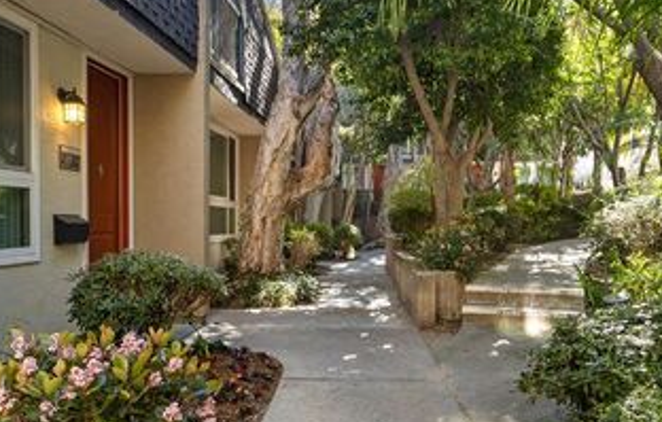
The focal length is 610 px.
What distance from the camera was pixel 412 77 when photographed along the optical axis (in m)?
8.04

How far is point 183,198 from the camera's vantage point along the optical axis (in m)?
7.95

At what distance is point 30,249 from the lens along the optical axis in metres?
5.59

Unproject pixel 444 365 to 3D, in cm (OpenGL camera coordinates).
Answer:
(97, -132, -513)

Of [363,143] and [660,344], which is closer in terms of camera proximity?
[660,344]

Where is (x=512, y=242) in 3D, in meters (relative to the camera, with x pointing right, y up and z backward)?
(3.23, -0.58, -10.75)

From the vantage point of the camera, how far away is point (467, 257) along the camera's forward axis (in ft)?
23.5

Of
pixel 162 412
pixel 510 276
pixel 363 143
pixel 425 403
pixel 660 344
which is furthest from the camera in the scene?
pixel 363 143

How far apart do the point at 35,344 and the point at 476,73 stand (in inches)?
268

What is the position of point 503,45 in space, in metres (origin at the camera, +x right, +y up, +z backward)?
(2.15, 2.04, -7.60)

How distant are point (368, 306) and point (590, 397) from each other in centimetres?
464

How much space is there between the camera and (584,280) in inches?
231

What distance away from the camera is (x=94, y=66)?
282 inches

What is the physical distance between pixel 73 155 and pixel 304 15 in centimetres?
386

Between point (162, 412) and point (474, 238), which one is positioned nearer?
point (162, 412)

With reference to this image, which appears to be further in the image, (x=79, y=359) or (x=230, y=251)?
(x=230, y=251)

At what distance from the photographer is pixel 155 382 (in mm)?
2346

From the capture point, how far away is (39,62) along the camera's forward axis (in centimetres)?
574

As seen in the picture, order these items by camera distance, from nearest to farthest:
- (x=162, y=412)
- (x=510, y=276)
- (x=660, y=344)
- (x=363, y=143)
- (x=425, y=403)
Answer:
(x=162, y=412), (x=660, y=344), (x=425, y=403), (x=510, y=276), (x=363, y=143)

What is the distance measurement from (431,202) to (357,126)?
19.5 feet

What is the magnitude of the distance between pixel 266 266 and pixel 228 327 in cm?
264

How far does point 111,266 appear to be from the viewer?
16.4 feet

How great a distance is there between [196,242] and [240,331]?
6.40 feet
